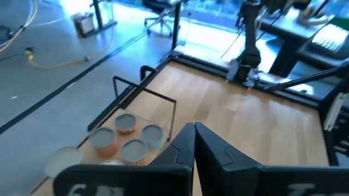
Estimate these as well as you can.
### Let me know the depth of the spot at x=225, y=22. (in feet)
about 10.4ft

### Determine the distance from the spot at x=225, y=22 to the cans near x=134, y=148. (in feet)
about 10.7ft

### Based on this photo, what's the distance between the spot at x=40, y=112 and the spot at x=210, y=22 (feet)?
about 9.6ft

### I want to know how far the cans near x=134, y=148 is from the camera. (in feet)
about 1.4ft

